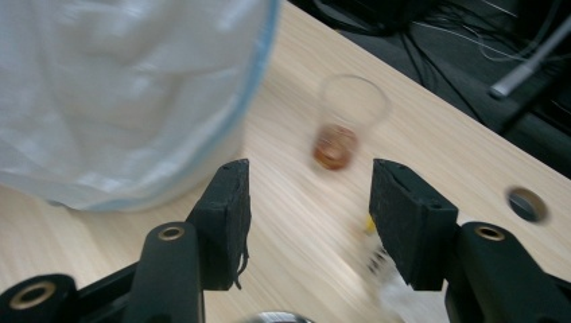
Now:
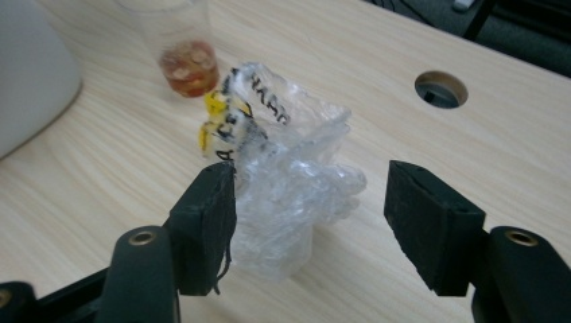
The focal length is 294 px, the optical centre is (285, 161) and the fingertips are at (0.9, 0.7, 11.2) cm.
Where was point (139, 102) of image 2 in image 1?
[288, 164]
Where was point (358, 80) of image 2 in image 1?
[460, 181]
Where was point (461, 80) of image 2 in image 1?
[542, 199]
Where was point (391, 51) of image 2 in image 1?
[484, 161]
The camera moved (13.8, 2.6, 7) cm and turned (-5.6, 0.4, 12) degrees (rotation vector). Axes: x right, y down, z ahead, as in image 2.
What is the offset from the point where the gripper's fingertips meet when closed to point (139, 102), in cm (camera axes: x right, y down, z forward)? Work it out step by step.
Match in image 1: (288, 164)
Lens distortion: small
Without the rotation = (288, 164) rotated by (5.6, -0.4, -12) degrees = (284, 135)
Parallax in x = 284 - 139 = 145 px
Pixels from centre = 284 - 285 = -1 px
Depth = (focal length * move right - pixels from centre * move ahead) / parallax = (294 * 13.8 - (-1) * 7) / 145 = (4057.2 - (-7)) / 145 = 4064.2 / 145 = 28.0 cm
Right of the camera = (x - centre x) * depth / focal length = (139 - 285) * 28.0 / 294 = -13.9 cm
Down from the camera = (y - centre y) * depth / focal length = (102 - 161) * 28.0 / 294 = -5.6 cm
From the fingertips = (right, down, depth) - fingertips = (-13.9, -5.6, 28.0) - (0.9, 0.7, 11.2) = (-14.8, -6.3, 16.8) cm
If I closed now, would that point be between the fingertips? no
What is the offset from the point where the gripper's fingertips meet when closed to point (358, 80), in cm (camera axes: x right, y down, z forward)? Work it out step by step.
Match in image 1: (460, 181)
Lens distortion: small
Without the rotation = (460, 181) rotated by (5.6, -0.4, -12) degrees = (455, 116)
Parallax in x = 455 - 358 = 97 px
Pixels from centre = 455 - 285 = 170 px
Depth = (focal length * move right - pixels from centre * move ahead) / parallax = (294 * 13.8 - 170 * 7) / 97 = (4057.2 - 1190) / 97 = 2867.2 / 97 = 29.6 cm
Right of the camera: about 7.5 cm
Down from the camera: about -8.2 cm
From the fingertips = (right, down, depth) - fingertips = (7.5, -8.2, 29.6) - (0.9, 0.7, 11.2) = (6.6, -8.9, 18.4) cm
If I closed now, would that point be between the fingertips? no
